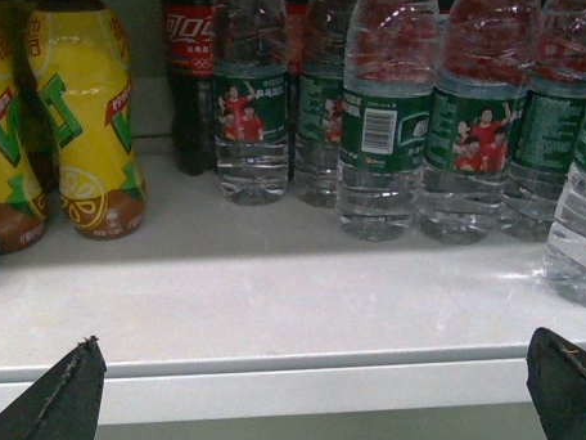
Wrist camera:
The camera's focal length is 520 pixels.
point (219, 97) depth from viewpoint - 0.429 m.
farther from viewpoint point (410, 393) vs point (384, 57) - Point (384, 57).
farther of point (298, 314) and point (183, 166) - Point (183, 166).
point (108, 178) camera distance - 0.382 m.
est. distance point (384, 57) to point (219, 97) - 0.143 m.
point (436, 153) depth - 0.388 m.
